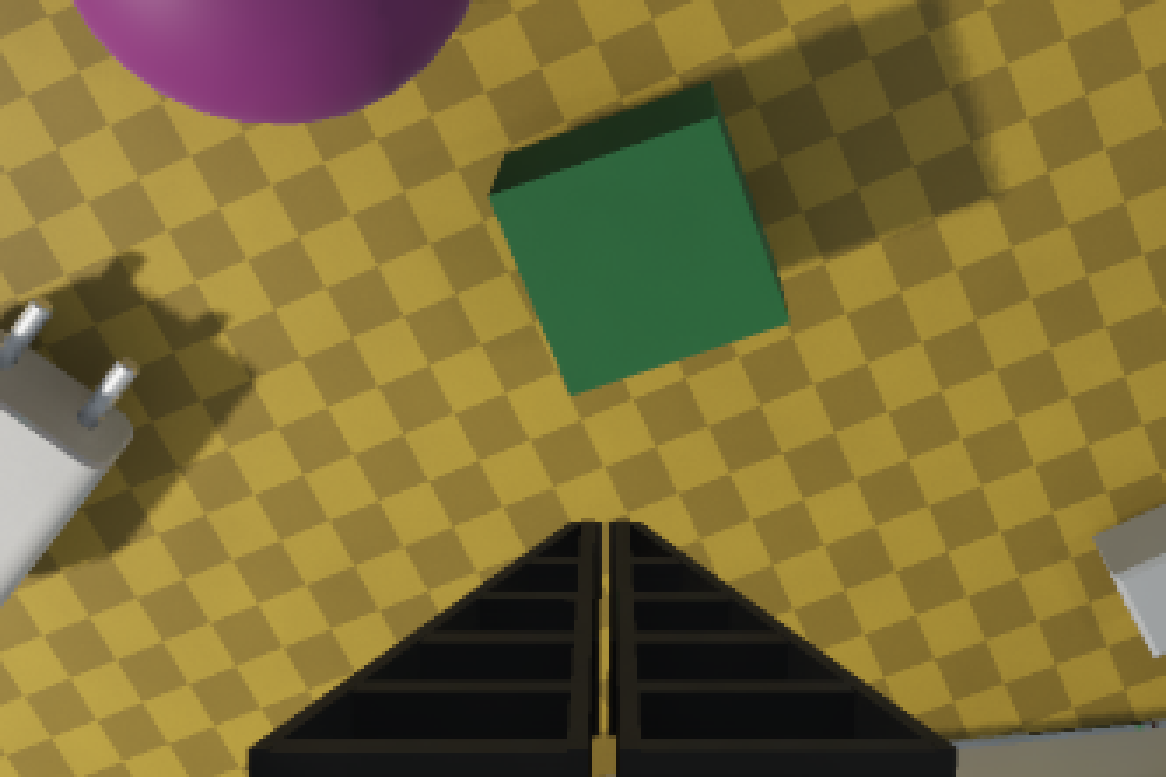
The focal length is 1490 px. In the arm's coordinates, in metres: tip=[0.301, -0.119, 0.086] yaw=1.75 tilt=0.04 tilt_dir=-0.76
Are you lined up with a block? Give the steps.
Block: pixel (639, 239)
Where the gripper would land: (624, 288)
Offset right in the image ~ 0.003 m
Offset up in the image ~ 0.009 m
Image right, in the arm's axes = (cos(yaw), sin(yaw)) = (cos(1.75), sin(1.75)) = (-0.178, 0.984)
Image up, in the arm's axes = (-sin(yaw), cos(yaw)) = (-0.984, -0.178)
Move = offset right * image right + offset up * image up = 0.003 * (-0.178, 0.984) + 0.009 * (-0.984, -0.178) = (-0.009, 0.001) m
Goal = tip + move = (0.301, -0.119) + (-0.009, 0.001) = (0.292, -0.118) m
Length of the move = sqrt((-0.009)**2 + 0.001**2) = 0.009 m
Lined up (within 0.02 m)? 0.009 < 0.02, so yes
